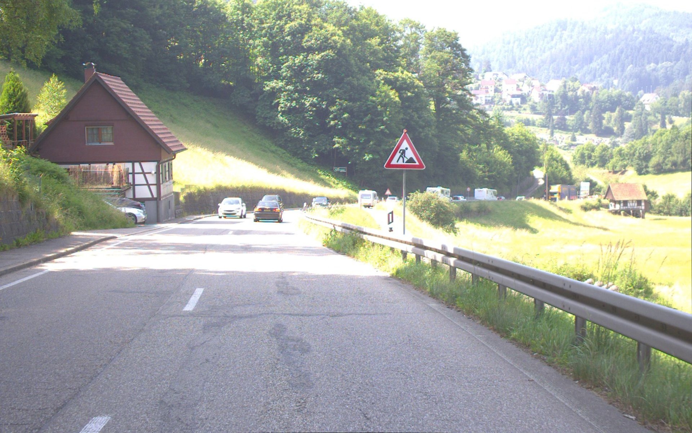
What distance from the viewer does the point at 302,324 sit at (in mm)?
14434

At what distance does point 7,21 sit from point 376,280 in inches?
621

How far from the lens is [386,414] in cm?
863

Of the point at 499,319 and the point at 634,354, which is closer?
the point at 634,354

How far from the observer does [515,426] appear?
8.14 m

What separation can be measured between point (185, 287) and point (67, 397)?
10983 millimetres

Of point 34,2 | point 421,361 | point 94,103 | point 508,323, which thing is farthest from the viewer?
point 94,103

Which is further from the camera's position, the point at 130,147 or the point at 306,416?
the point at 130,147

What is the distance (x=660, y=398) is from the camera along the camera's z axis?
8392 millimetres

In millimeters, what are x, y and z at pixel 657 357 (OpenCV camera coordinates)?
(2284, 1051, 8995)

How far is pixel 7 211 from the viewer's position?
31.2 m

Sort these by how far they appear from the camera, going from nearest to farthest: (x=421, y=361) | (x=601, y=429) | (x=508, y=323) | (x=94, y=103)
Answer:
(x=601, y=429) < (x=421, y=361) < (x=508, y=323) < (x=94, y=103)

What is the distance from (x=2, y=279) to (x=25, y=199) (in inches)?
489

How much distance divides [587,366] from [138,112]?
2418 inches

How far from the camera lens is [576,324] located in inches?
472

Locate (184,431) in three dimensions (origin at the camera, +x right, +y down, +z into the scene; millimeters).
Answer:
(-1027, 1405, 7963)

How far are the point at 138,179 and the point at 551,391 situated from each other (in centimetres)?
6154

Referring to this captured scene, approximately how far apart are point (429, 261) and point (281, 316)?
23.3ft

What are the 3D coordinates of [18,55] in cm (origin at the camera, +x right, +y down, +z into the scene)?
(-980, -468, 3722)

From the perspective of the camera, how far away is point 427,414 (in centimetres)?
860

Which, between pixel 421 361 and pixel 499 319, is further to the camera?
pixel 499 319

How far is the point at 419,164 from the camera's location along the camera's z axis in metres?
25.1

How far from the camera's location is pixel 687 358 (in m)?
7.90
